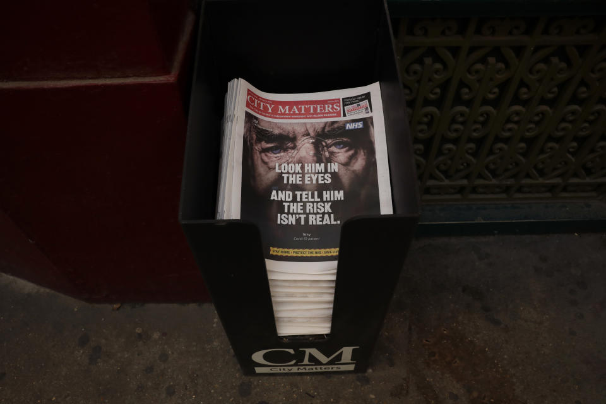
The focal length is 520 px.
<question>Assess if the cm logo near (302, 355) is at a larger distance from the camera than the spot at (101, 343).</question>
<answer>no</answer>
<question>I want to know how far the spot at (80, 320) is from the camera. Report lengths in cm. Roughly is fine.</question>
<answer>roughly 145 cm</answer>
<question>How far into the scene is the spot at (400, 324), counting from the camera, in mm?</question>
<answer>roughly 1435 mm</answer>
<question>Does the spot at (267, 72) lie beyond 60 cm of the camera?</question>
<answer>yes</answer>
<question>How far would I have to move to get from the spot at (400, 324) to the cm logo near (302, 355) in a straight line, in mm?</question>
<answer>roughly 383 mm</answer>
